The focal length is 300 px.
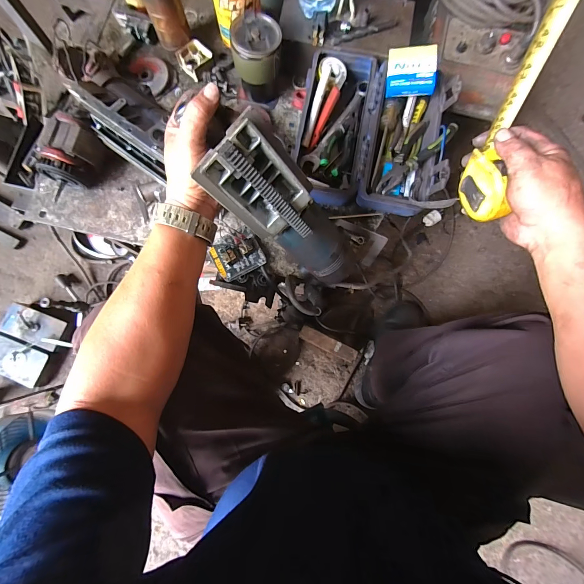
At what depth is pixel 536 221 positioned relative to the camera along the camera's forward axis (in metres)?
0.31

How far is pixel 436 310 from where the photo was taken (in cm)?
84.4

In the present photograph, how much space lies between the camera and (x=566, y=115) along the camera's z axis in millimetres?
926

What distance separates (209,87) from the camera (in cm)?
28.9

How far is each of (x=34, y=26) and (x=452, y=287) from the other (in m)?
1.13

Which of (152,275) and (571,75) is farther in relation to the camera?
(571,75)

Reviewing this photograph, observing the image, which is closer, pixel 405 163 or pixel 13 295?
pixel 405 163

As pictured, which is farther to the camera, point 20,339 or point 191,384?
point 20,339

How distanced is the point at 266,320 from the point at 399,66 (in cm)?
62.4

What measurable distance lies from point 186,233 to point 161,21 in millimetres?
489

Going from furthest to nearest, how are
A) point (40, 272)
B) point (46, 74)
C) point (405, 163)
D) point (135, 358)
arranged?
point (40, 272) → point (46, 74) → point (405, 163) → point (135, 358)

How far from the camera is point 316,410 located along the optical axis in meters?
0.61

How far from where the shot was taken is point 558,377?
30.9cm

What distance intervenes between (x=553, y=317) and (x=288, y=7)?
649 millimetres

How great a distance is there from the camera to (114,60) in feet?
1.91

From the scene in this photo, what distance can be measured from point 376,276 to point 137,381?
698 millimetres

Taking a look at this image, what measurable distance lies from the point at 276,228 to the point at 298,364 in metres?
0.52

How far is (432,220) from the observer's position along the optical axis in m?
0.85

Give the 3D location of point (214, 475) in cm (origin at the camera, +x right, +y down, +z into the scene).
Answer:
(-9.9, 23.4, 38.3)

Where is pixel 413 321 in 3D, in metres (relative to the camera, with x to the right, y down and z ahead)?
(0.321, 0.078, 0.792)

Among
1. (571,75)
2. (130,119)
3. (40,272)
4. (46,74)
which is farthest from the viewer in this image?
(571,75)

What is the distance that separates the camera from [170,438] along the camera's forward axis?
35.5 cm

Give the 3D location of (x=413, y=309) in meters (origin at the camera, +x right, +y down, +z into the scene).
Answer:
(0.325, 0.046, 0.799)
